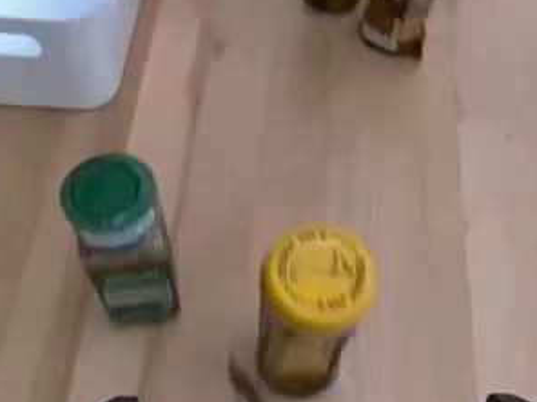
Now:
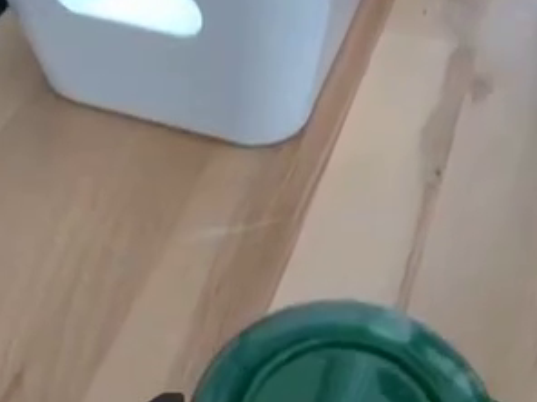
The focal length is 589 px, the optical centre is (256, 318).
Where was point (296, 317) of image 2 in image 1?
[90, 161]
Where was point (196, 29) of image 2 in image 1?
[40, 53]
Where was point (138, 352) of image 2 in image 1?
[51, 230]
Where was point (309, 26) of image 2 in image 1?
[99, 39]
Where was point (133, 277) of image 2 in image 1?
[38, 194]
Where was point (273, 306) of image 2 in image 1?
hidden
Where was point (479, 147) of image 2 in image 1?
[220, 84]
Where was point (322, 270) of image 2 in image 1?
hidden
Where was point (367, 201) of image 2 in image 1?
[160, 127]
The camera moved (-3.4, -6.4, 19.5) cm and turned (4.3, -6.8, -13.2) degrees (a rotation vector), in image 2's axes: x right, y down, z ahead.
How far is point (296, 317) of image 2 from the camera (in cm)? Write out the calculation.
Match in image 1: (90, 161)
Lens distortion: small
Without the rotation = (90, 161) rotated by (-4.3, 6.8, 13.2) degrees = (198, 186)
Disparity in y = 186 − 317 = -131 px
Pixels from centre = 186 − 318 = -132 px
Depth = (focal length × move down − pixels from centre × move ahead) / disparity = (589 × (-6.4) − (-132) × 19.5) / (-131) = (-3769.6 − (-2574)) / (-131) = -1195.6 / (-131) = 9.1 cm
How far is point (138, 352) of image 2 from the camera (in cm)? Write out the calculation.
Match in image 1: (51, 230)
Lens distortion: small
Without the rotation = (51, 230) rotated by (-4.3, 6.8, 13.2) degrees = (147, 242)
Disparity in y = 242 − 352 = -110 px
Pixels from centre = 242 − 318 = -76 px
Depth = (focal length × move down − pixels from centre × move ahead) / disparity = (589 × (-6.4) − (-76) × 19.5) / (-110) = (-3769.6 − (-1482)) / (-110) = -2287.6 / (-110) = 20.8 cm
